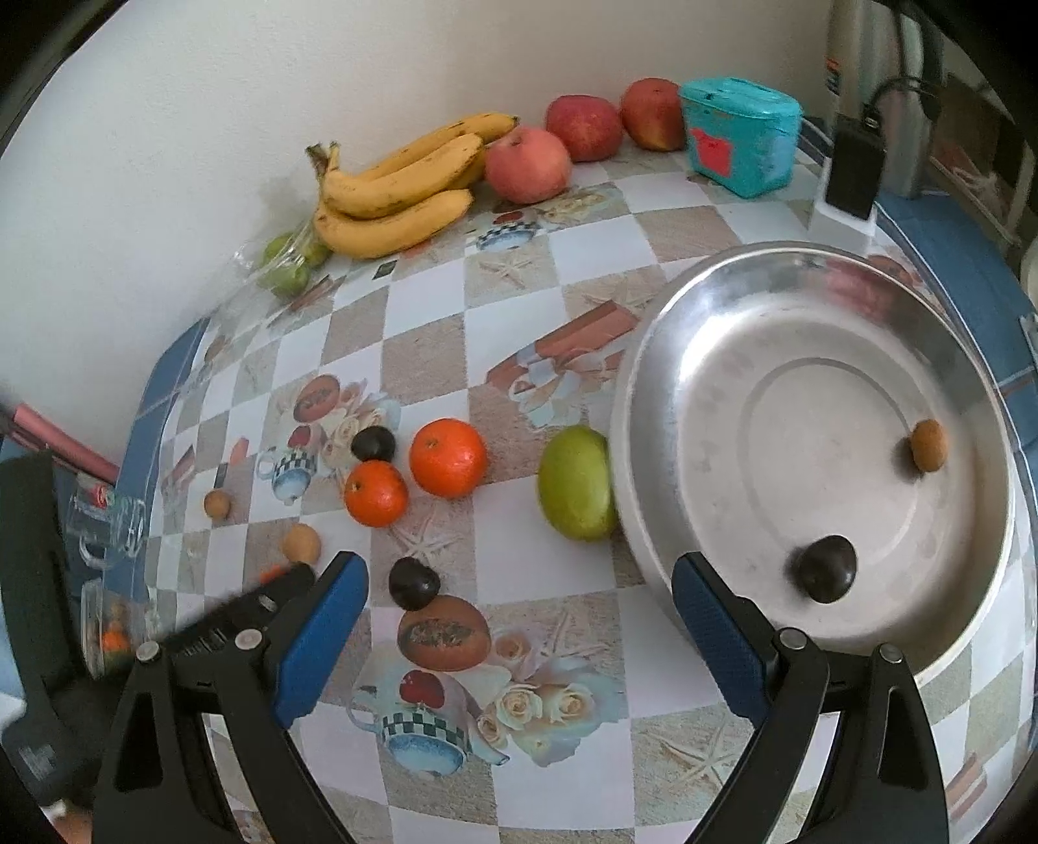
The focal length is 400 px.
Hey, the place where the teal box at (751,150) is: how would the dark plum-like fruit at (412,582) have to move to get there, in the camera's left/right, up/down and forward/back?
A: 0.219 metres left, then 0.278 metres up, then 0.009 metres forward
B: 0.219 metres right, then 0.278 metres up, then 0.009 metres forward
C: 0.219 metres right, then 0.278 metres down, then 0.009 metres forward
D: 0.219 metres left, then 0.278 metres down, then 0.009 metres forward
B
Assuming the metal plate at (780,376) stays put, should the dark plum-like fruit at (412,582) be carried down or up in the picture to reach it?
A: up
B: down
A
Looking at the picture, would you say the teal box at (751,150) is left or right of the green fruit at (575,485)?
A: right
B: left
A
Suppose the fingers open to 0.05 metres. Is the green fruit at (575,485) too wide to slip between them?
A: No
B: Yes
A
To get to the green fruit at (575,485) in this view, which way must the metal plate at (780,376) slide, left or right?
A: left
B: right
A
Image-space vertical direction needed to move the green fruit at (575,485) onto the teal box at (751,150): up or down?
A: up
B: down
A
